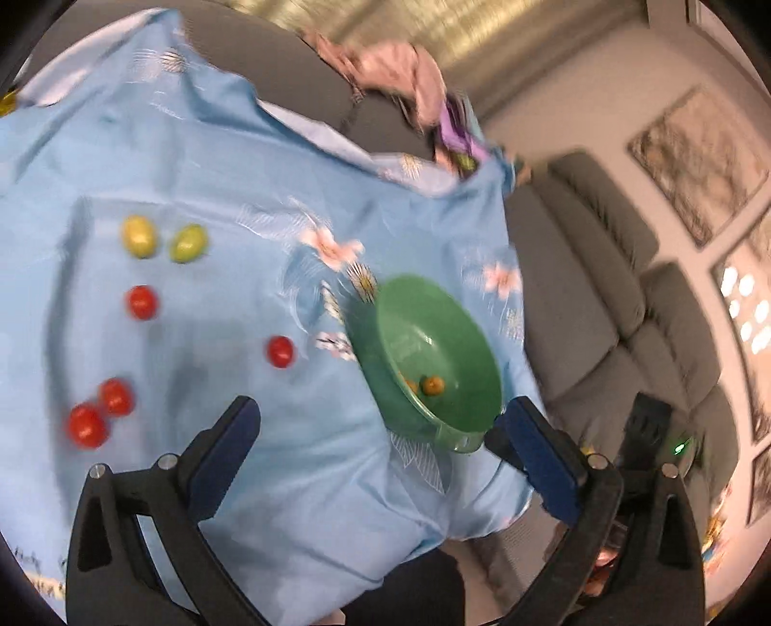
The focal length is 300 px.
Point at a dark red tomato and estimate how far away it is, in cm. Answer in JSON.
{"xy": [279, 346], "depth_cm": 25.9}
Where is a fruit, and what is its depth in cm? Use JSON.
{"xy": [188, 244], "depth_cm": 23.5}
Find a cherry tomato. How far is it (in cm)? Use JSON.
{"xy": [140, 298], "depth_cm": 18.0}
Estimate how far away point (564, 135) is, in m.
1.002
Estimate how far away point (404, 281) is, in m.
0.361
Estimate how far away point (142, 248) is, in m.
0.200
